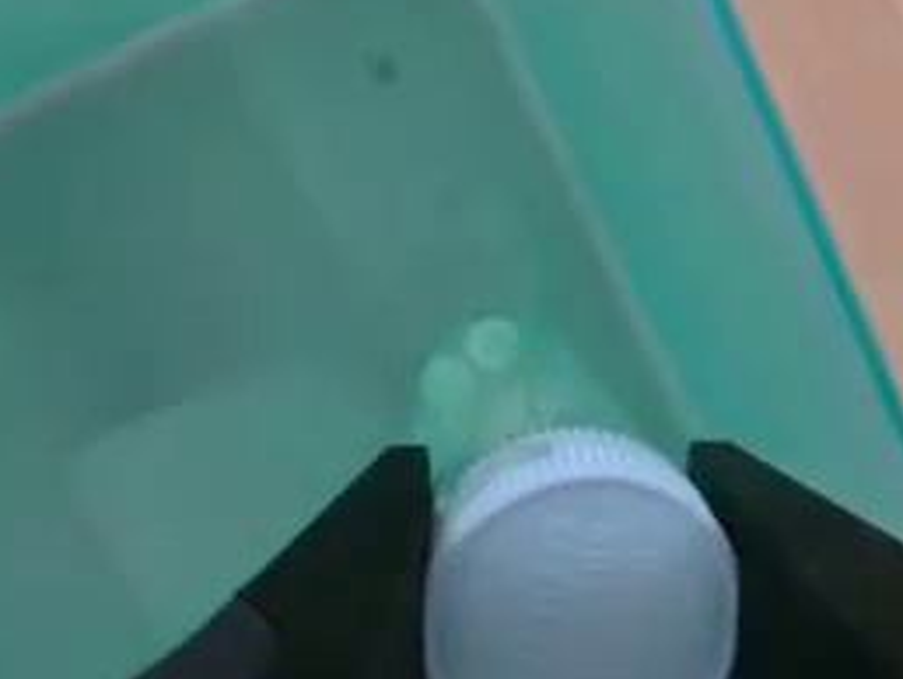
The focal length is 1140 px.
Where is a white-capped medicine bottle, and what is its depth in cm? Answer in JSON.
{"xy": [565, 607], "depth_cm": 8.5}
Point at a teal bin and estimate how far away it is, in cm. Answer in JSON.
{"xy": [8, 278], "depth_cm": 16.3}
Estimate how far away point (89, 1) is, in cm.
15.9
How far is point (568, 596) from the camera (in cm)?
8.5
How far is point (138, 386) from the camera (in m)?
0.17
